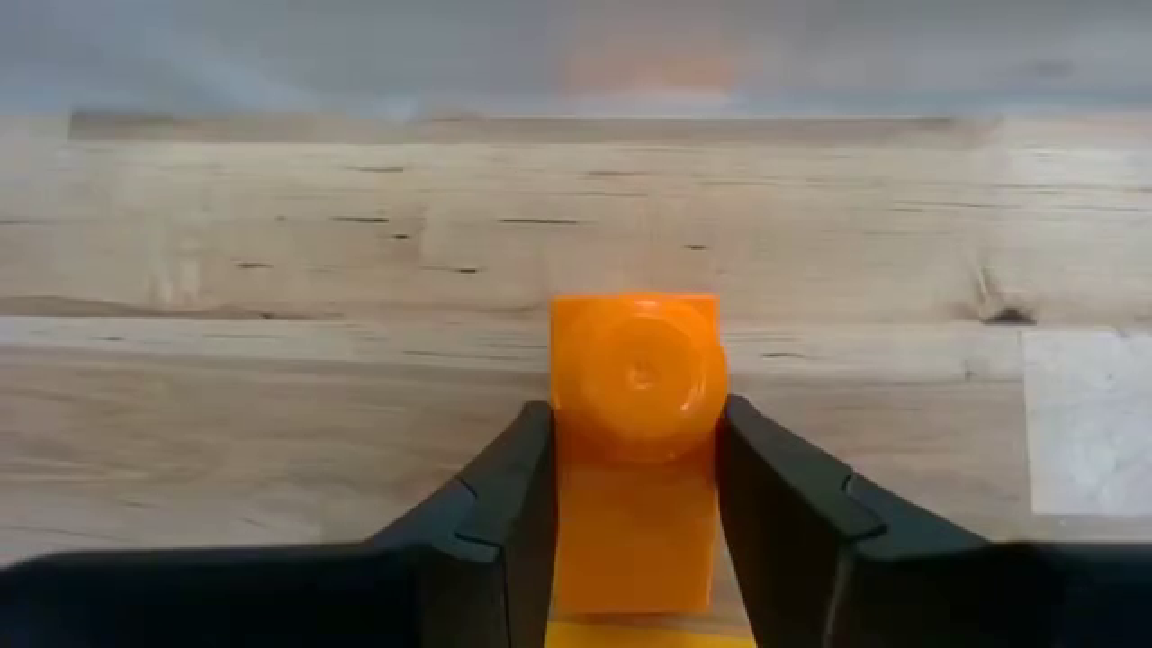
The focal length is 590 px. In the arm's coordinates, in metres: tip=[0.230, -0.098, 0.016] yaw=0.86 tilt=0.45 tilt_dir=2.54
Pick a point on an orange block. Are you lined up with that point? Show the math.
Orange block: at (634, 389)
Going straight down, the gripper lands at: (642, 424)
Error right in the picture: about -0.002 m
Error up in the picture: about 0.007 m
Picture right, in the arm's axes = (cos(yaw), sin(yaw)) = (cos(0.86), sin(0.86)) = (0.652, 0.758)
Picture up, in the arm's axes = (-sin(yaw), cos(yaw)) = (-0.758, 0.652)
Move = error right * picture right + error up * picture up = -0.002 * (0.652, 0.758) + 0.007 * (-0.758, 0.652) = (-0.007, 0.003) m
New position = tip + move = (0.230, -0.098) + (-0.007, 0.003) = (0.223, -0.095) m
Distance to move = sqrt((-0.007)^2 + 0.003^2) = 0.008 m
Lined up (within 0.02 m)? 0.008 < 0.02, so yes
